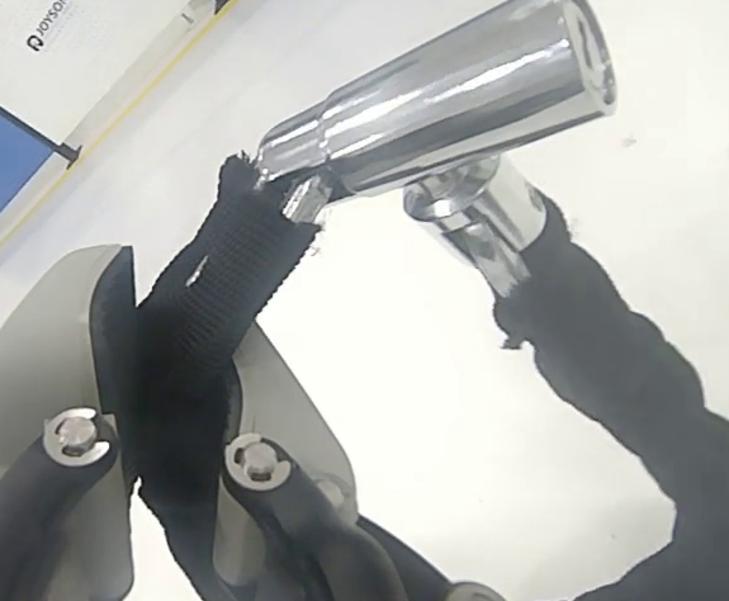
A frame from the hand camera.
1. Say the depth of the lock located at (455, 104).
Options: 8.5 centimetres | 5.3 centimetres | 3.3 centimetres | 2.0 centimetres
8.5 centimetres
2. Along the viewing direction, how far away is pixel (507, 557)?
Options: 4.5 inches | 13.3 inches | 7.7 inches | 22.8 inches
13.3 inches
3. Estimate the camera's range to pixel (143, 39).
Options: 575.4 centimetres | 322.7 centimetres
322.7 centimetres
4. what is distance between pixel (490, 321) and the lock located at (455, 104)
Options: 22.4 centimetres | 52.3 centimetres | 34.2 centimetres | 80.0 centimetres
34.2 centimetres
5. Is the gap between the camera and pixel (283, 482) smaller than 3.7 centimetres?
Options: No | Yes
No
